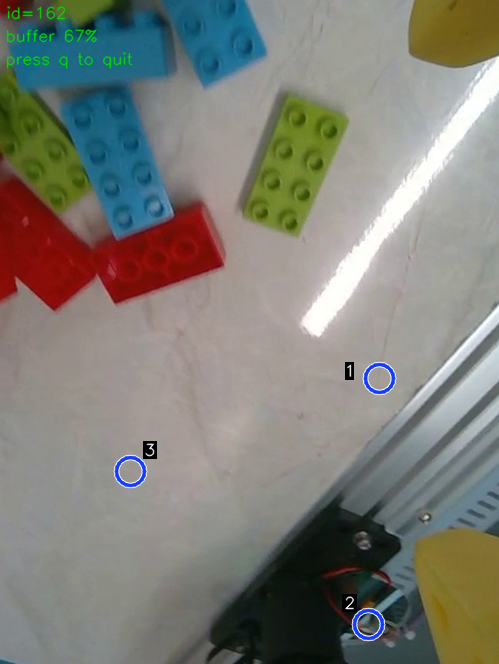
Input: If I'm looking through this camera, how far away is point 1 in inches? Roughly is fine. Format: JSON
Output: {"value_in": 13}
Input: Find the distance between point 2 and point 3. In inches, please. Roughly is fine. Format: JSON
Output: {"value_in": 9}
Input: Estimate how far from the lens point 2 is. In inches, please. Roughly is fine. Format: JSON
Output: {"value_in": 16}
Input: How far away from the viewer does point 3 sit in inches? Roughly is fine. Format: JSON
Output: {"value_in": 14}
